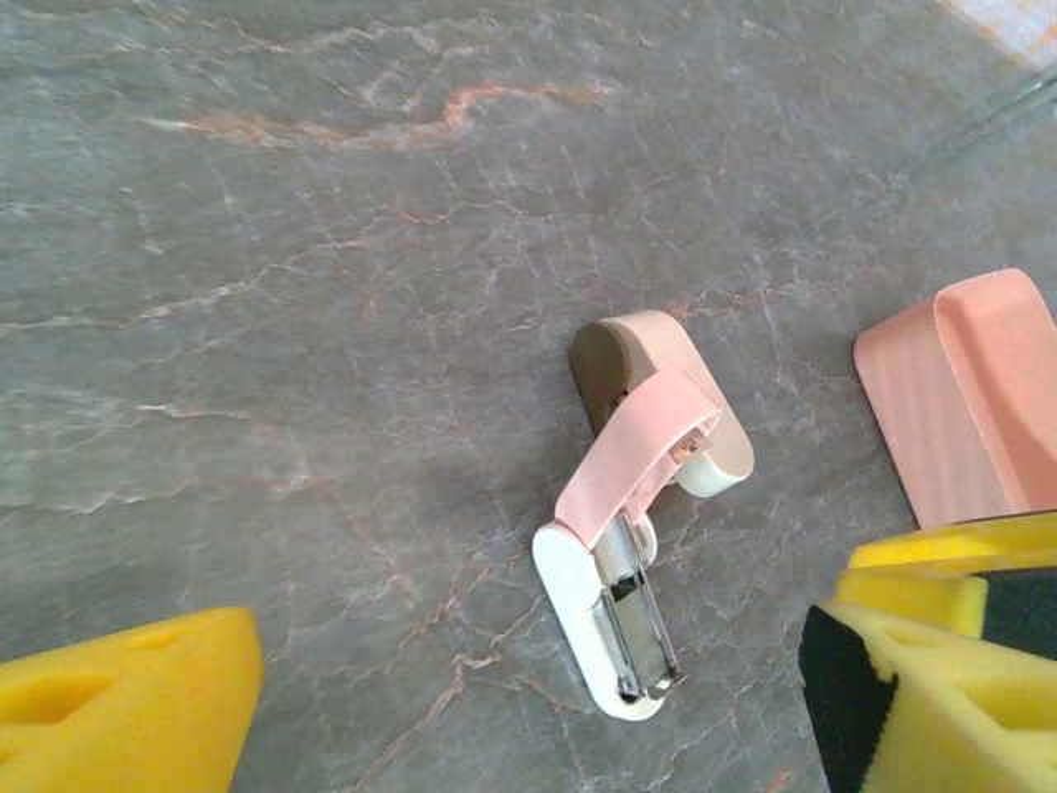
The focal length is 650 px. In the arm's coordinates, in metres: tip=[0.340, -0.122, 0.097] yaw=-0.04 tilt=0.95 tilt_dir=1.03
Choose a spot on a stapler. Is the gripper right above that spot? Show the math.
Stapler: pixel (592, 554)
Going straight down, the gripper lands at: (342, 636)
Error right in the image ≈ 0.060 m
Error up in the image ≈ 0.020 m
Image right, in the arm's axes = (cos(yaw), sin(yaw)) = (cos(-0.04), sin(-0.04)) = (0.999, -0.040)
Image up, in the arm's axes = (-sin(yaw), cos(yaw)) = (0.040, 0.999)
Move = error right * image right + error up * image up = 0.060 * (0.999, -0.040) + 0.020 * (0.040, 0.999) = (0.061, 0.018) m
Target = tip + move = (0.340, -0.122) + (0.061, 0.018) = (0.401, -0.104) m
Length of the move = sqrt(0.061^2 + 0.018^2) = 0.064 m
Lined up (within 0.02 m)? 0.064 >= 0.02, so no
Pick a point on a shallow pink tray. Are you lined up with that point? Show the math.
Shallow pink tray: pixel (948, 413)
Going straight down, the gripper lands at: (342, 636)
Error right in the image ≈ 0.247 m
Error up in the image ≈ 0.088 m
Image right, in the arm's axes = (cos(yaw), sin(yaw)) = (cos(-0.04), sin(-0.04)) = (0.999, -0.040)
Image up, in the arm's axes = (-sin(yaw), cos(yaw)) = (0.040, 0.999)
Move = error right * image right + error up * image up = 0.247 * (0.999, -0.040) + 0.088 * (0.040, 0.999) = (0.250, 0.078) m
Target = tip + move = (0.340, -0.122) + (0.250, 0.078) = (0.590, -0.044) m
Length of the move = sqrt(0.250^2 + 0.078^2) = 0.262 m
Lined up (within 0.02 m)? 0.262 >= 0.02, so no
